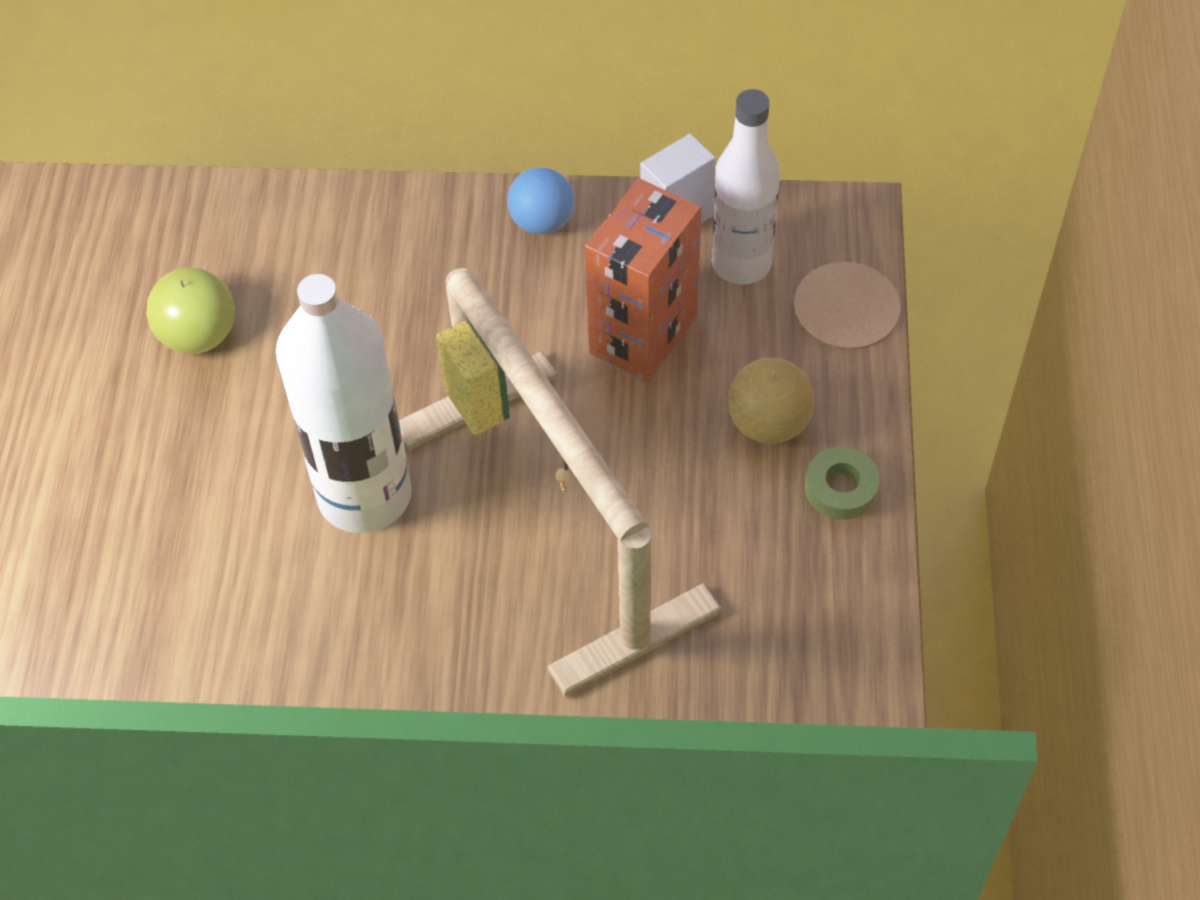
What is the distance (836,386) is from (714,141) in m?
1.05

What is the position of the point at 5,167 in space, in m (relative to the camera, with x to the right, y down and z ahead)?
(-0.617, -0.293, 2.019)

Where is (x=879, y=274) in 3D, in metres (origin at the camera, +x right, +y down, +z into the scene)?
(0.276, -0.173, 1.919)

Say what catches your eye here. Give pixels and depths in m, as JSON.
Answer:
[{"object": "sponge", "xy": [472, 377], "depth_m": 1.677}]

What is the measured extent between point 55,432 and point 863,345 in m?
0.77

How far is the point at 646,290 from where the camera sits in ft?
5.70

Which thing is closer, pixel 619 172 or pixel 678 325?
pixel 678 325

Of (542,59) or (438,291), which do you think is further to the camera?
(542,59)

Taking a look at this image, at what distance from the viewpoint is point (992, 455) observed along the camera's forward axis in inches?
99.74

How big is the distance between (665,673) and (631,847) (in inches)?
13.27

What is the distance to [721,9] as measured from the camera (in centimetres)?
296.8

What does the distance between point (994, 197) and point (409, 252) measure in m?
1.12

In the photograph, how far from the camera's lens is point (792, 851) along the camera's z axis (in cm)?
136.5

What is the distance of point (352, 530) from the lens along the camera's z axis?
5.825 ft

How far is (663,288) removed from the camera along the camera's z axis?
176.8 cm

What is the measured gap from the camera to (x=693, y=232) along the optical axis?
5.810 feet

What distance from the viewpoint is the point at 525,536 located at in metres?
1.77

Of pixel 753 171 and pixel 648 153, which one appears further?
pixel 648 153
